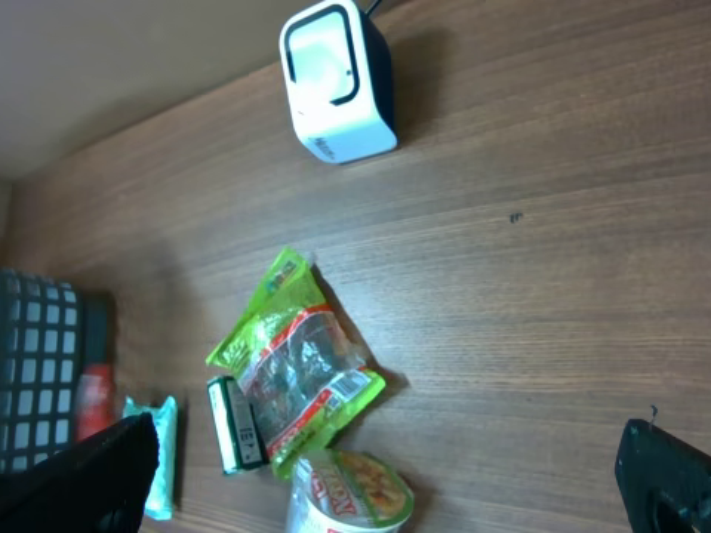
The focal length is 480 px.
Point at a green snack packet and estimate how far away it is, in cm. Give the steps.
Position in the image: (291, 357)
Endpoints: (249, 301), (333, 434)
Apparent size = √((333 − 249)² + (434 − 301)²) = 157 px
Actual size ≈ 15.2 cm
Distance = focal length × actual size / apparent size = 480 × 15.2 / 157 = 46.5 cm
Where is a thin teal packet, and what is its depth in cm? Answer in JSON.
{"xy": [159, 505], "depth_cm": 51.2}
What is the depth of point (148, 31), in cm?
52.9
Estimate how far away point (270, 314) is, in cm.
45.7
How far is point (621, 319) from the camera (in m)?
0.34
